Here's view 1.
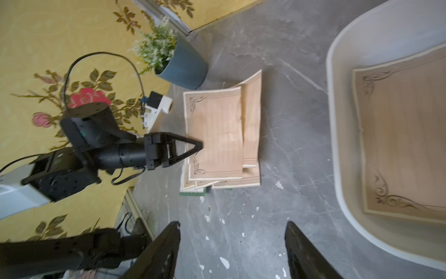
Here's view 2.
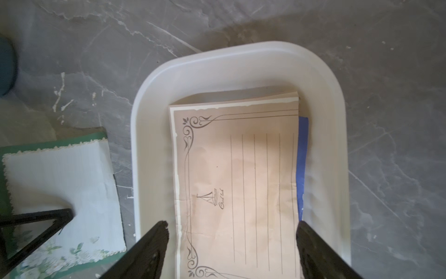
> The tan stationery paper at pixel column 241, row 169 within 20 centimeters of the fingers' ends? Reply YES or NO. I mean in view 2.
YES.
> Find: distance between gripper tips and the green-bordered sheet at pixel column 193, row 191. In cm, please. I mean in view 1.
The straight-line distance between the gripper tips and the green-bordered sheet at pixel column 193, row 191 is 33.2 centimeters.
